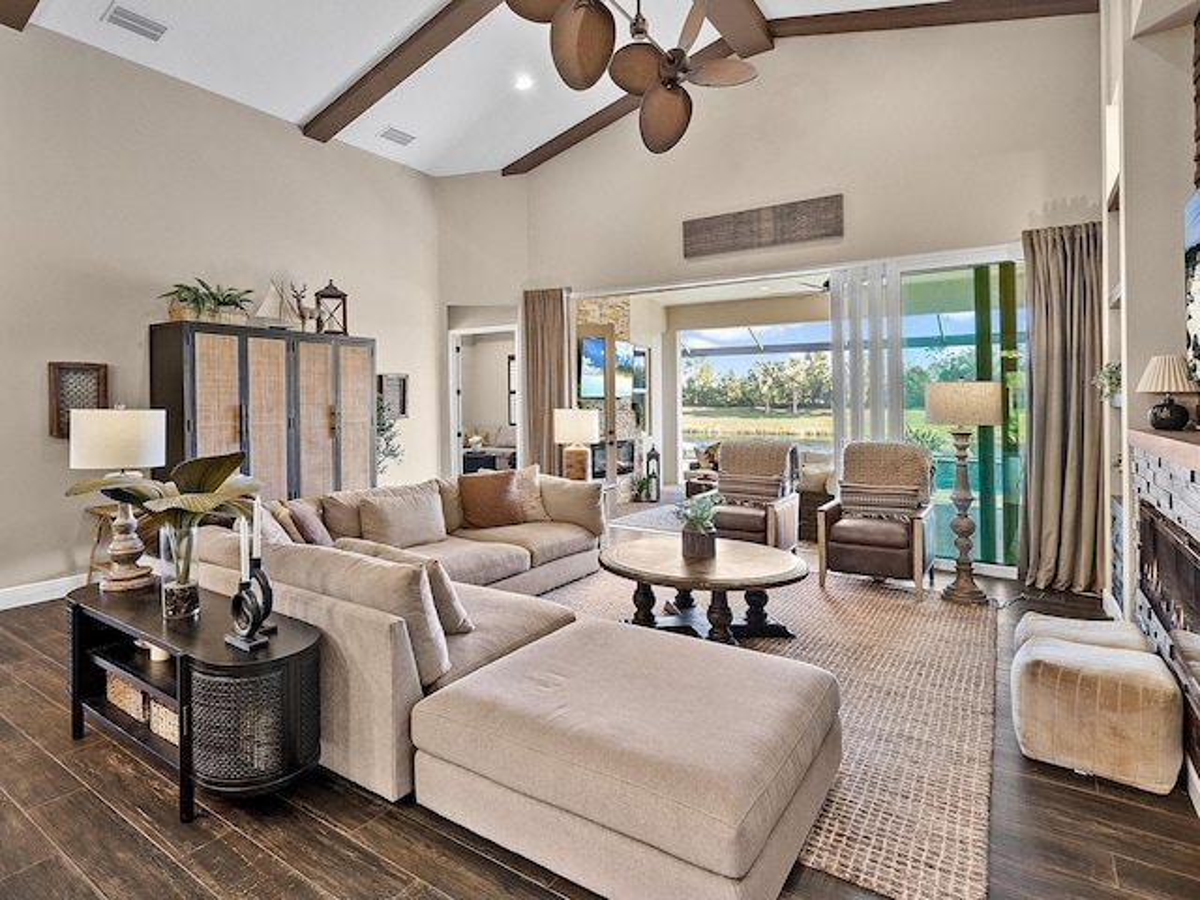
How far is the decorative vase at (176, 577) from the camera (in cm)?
253.3
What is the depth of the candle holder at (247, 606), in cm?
221.1
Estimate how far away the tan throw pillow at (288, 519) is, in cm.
364.8
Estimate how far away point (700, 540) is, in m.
3.746
